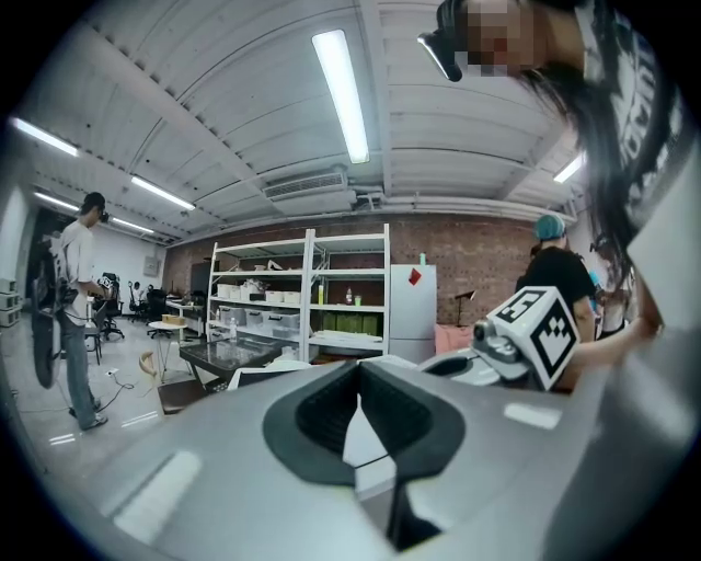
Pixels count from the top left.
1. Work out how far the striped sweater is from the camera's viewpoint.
not in view
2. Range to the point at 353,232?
approx. 2.76 m
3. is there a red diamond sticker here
yes
